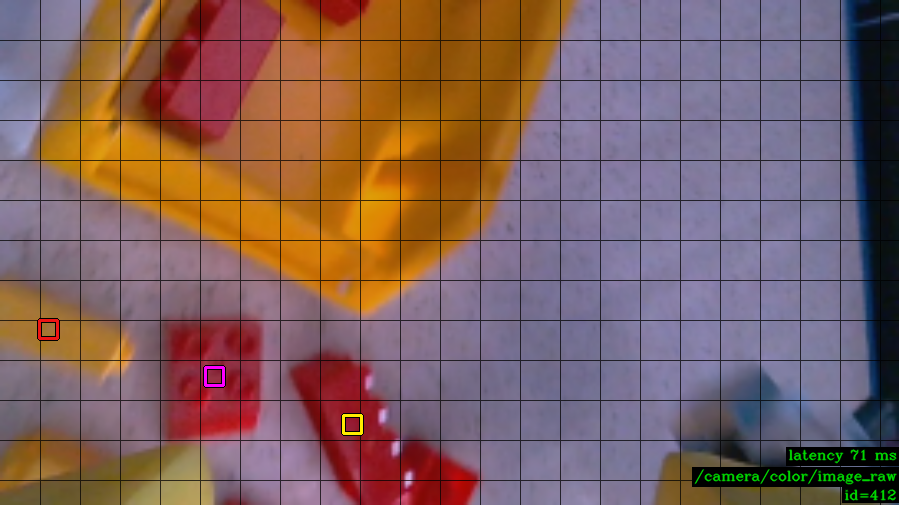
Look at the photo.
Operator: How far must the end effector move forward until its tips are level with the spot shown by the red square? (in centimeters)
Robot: approx. 7.0 centimeters
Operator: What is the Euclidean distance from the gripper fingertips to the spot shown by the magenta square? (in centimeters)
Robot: approx. 13.4 centimeters
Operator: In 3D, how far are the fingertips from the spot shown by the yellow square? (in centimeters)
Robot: approx. 13.4 centimeters
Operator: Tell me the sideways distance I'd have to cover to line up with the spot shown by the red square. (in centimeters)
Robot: 11.2 centimeters to the left
